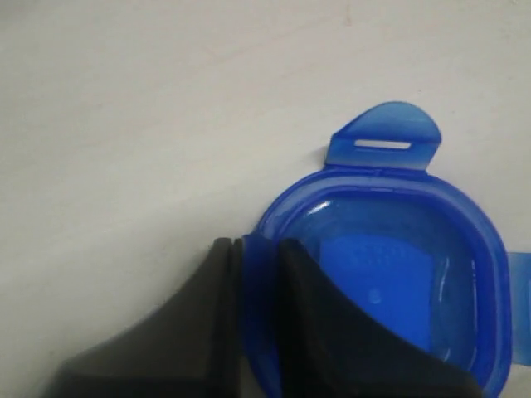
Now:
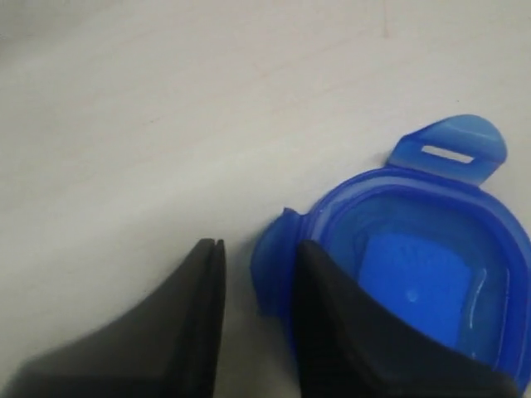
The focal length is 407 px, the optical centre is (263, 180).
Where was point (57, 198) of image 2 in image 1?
out of view
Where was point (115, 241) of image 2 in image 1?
[51, 237]
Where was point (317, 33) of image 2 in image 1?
[272, 23]
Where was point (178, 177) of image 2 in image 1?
[120, 171]
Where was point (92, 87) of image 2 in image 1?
[34, 77]
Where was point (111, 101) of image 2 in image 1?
[53, 92]
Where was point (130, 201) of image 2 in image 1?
[69, 195]
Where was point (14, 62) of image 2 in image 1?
out of view
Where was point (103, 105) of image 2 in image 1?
[44, 96]
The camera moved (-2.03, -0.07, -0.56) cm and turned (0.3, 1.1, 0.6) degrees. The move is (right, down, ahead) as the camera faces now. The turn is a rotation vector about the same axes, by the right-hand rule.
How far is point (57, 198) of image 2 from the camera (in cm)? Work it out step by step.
In image 1: out of view, so can't triangulate
Depth by eye ≈ 13.3 cm
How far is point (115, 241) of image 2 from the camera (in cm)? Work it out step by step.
In image 1: (51, 237)
Lens distortion: small
Without the rotation = (51, 237) rotated by (-0.3, -1.1, -0.6) degrees = (41, 242)
Parallax in x = 41 - 115 = -74 px
Pixels from centre = 41 - 263 = -222 px
Depth = (focal length * move right - pixels from centre * move ahead) / parallax = (407 * (-2.03) - (-222) * (-0.56)) / (-74) = (-826.21 - 124.32) / (-74) = -950.53 / (-74) = 12.8 cm
